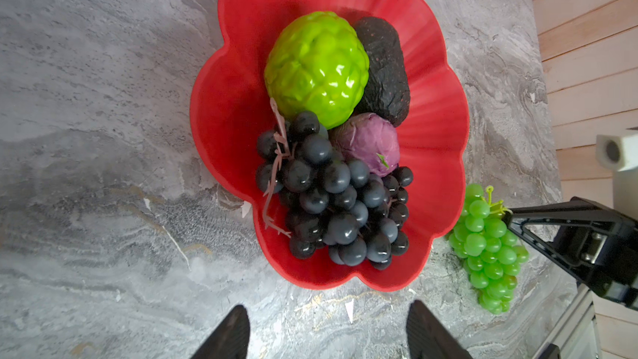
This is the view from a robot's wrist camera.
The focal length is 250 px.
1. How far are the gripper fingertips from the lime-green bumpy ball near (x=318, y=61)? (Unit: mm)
Roughly 127 millimeters.
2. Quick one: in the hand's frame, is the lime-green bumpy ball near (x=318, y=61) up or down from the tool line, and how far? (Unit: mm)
The up/down offset of the lime-green bumpy ball near (x=318, y=61) from the tool axis, in gripper coordinates, is 76 millimeters up.
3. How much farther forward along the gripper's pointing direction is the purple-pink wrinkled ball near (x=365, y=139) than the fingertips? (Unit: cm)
Estimated 11.7 centimeters.
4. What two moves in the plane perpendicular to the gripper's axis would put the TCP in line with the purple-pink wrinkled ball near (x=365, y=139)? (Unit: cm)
The in-plane displacement from the gripper axis to the purple-pink wrinkled ball near (x=365, y=139) amounts to 3.1 centimeters right and 2.5 centimeters up.
